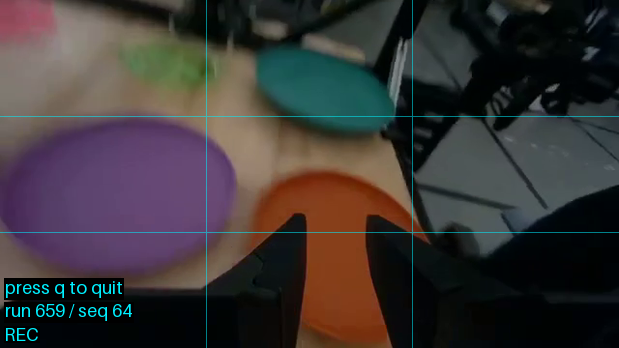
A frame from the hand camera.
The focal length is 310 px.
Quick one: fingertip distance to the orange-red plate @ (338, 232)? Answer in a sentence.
The orange-red plate @ (338, 232) sits 247 millimeters from the gripper's fingertips.

